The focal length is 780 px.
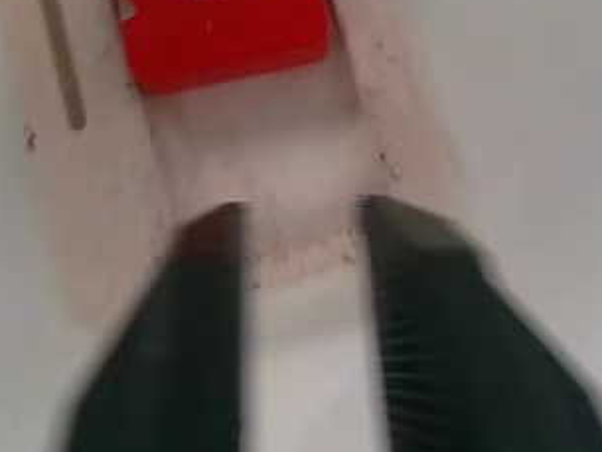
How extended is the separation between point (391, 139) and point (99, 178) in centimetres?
4.4

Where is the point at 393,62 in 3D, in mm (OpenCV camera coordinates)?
(14, -25, 117)

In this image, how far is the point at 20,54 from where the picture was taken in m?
0.116

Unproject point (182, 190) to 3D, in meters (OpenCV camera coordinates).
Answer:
(-0.018, -0.005, 0.117)

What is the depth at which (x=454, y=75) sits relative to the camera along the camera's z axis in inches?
5.14

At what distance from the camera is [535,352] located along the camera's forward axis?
0.071m

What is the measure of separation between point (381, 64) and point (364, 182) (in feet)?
0.060

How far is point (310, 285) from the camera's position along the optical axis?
4.83 inches

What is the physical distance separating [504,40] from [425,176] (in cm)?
3.1

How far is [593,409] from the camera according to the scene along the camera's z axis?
69mm

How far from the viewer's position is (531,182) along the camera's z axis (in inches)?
5.05

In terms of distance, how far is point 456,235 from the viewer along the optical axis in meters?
0.084

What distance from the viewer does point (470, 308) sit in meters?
0.074

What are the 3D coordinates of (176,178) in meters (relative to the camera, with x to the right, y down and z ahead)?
(-0.019, -0.007, 0.117)

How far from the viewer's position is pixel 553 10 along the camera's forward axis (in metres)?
0.129
